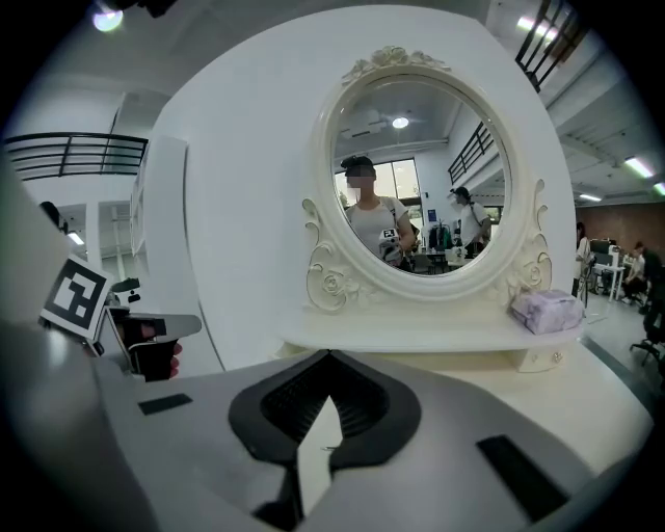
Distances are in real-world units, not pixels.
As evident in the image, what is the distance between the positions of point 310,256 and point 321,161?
0.25m

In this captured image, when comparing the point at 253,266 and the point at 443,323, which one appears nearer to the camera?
the point at 443,323

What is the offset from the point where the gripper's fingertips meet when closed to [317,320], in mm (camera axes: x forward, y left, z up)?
(306, 34, -77)

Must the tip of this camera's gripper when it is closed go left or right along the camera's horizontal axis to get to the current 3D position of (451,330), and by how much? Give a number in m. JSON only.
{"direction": "right", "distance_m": 0.253}

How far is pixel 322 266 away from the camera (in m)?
0.41

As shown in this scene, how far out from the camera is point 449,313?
312 mm

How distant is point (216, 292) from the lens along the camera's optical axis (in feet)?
2.28

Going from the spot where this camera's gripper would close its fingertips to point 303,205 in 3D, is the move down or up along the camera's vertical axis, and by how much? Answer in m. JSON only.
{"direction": "up", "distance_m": 0.228}

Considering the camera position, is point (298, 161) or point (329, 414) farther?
point (298, 161)

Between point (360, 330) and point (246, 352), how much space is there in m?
0.68

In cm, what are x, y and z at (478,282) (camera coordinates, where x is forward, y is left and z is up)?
(26.7, -31.5, -2.1)

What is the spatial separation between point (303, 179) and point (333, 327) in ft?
1.34

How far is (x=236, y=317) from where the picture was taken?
664mm

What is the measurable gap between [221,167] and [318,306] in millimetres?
712

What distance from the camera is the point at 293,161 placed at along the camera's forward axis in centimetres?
40.5

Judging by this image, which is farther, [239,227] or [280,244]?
[239,227]

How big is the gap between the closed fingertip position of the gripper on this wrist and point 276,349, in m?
0.28

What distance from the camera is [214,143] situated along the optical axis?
20.47 inches

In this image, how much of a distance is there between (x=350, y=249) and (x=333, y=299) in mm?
143

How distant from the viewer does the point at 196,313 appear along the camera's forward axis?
0.77 meters

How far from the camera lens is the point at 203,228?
0.65 m

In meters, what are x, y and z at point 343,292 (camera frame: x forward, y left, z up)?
(0.397, -0.028, -0.051)

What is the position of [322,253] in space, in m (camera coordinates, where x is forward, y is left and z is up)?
(0.398, 0.025, 0.050)

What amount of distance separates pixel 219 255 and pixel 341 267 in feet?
1.94

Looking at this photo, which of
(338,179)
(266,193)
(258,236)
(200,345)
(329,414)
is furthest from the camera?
(200,345)

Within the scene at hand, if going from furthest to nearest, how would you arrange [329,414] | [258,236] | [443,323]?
[258,236], [443,323], [329,414]

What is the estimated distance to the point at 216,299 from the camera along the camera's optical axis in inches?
27.85
